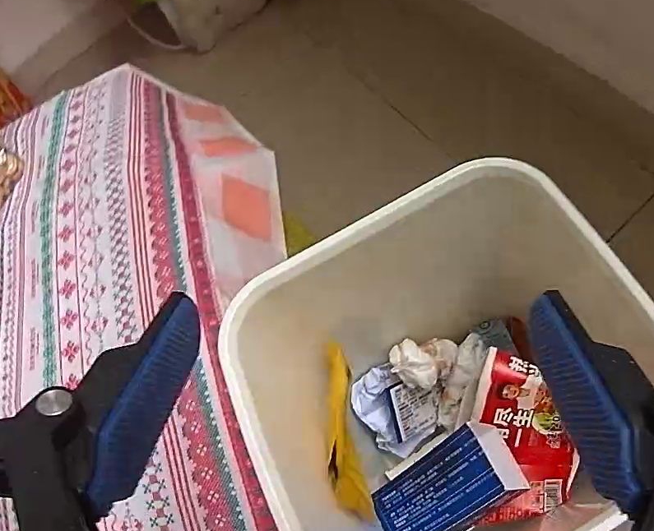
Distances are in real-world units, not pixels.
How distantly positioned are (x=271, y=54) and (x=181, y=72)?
0.21m

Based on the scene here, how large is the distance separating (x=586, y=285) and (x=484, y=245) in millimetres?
96

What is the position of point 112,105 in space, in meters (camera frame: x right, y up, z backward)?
(-0.238, 0.164, -0.498)

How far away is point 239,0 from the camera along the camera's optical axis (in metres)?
0.91

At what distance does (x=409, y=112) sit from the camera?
0.70m

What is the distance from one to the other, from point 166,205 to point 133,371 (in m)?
0.33

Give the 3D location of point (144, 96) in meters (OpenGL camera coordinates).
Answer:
(-0.211, 0.184, -0.528)

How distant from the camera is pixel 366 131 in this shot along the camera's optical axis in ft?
2.32

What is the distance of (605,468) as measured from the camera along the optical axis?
0.07 metres

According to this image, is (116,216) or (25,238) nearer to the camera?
(116,216)

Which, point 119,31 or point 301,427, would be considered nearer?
point 301,427

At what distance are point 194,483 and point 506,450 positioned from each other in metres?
0.21

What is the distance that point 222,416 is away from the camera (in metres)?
0.29

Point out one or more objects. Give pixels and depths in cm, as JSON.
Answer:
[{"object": "yellow wrapper", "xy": [340, 435], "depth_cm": 38.3}, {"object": "red cup", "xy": [520, 417], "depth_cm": 34.5}, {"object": "blue box", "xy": [446, 487], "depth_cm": 31.8}]

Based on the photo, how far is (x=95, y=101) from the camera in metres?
0.52

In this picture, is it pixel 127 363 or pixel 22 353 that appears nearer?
pixel 127 363

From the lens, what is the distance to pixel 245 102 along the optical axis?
83.5cm

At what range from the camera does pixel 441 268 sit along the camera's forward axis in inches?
14.56
